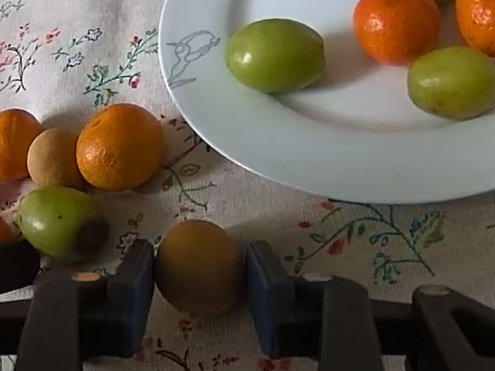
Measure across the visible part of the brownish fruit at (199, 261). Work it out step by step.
Actual span ≈ 2.7 cm
Endpoints: (199, 219), (199, 318)
Span in the image = 318 - 219 = 99 px
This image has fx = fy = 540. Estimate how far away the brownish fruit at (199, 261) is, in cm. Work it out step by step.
Depth = focal length * actual span / span in the image = 540 * 2.7 / 99 = 14.7 cm
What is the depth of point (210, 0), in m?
0.244
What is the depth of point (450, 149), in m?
0.158
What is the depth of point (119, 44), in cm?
27.1
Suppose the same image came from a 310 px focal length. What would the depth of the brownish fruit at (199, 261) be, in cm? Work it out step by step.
Depth = focal length * actual span / span in the image = 310 * 2.7 / 99 = 8.5 cm
